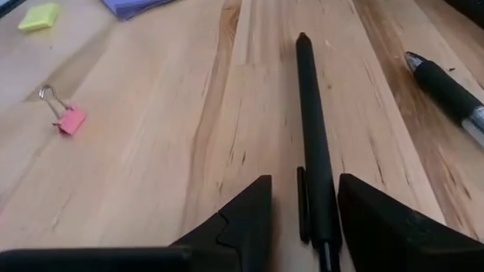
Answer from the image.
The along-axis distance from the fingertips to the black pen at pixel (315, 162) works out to 0.7cm.
